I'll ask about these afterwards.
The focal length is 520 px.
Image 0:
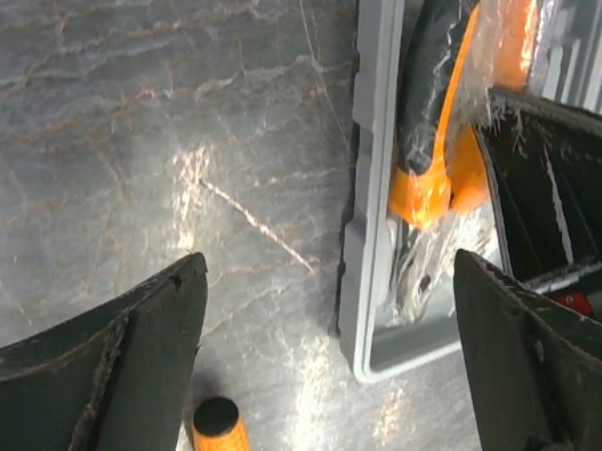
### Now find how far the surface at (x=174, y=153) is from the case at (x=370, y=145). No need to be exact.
About 0.07 meters

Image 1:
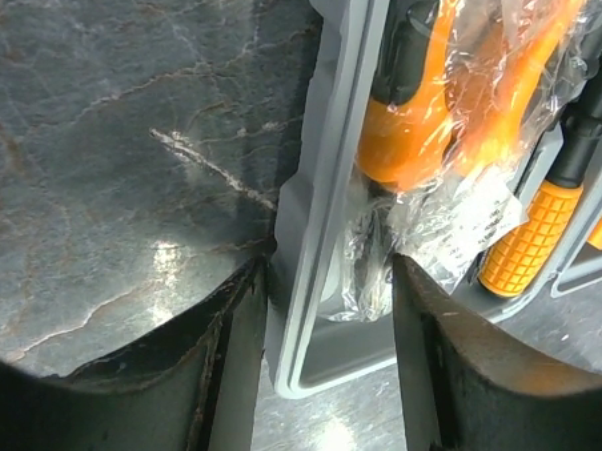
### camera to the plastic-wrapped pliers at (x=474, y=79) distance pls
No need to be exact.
About 0.11 meters

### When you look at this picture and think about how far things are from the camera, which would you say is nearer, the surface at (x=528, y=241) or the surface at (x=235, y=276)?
The surface at (x=235, y=276)

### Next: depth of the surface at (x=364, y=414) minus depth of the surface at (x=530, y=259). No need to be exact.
About 0.09 meters

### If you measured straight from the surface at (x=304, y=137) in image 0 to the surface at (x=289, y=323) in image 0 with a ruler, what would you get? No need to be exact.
About 0.09 meters

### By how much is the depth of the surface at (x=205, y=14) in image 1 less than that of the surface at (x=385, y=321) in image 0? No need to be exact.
0.16 meters

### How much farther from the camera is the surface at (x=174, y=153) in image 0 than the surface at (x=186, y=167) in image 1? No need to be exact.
0.05 meters

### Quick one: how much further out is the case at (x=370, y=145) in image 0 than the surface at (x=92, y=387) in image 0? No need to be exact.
About 0.10 meters

